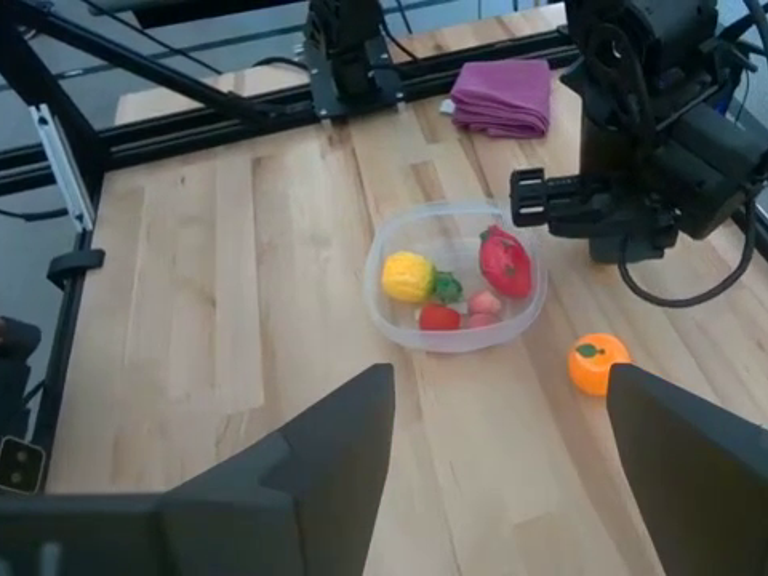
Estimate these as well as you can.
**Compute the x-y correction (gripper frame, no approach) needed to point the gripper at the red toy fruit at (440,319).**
Left by 3.0 centimetres, down by 14.5 centimetres

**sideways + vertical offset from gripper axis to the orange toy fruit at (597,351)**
Right by 10.7 centimetres, down by 14.9 centimetres

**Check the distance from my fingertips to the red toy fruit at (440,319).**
39.1 centimetres

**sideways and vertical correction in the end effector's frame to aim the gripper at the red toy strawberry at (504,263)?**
Right by 3.3 centimetres, down by 9.7 centimetres

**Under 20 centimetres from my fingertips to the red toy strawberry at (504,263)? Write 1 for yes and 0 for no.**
0

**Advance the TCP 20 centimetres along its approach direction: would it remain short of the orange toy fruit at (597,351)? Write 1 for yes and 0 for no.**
1

